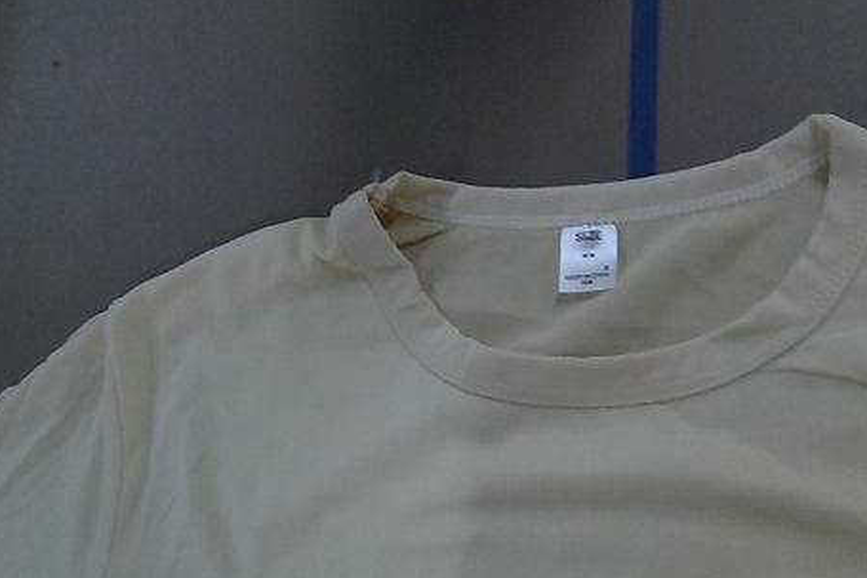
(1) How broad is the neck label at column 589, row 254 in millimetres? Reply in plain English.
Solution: It measures about 22 millimeters.
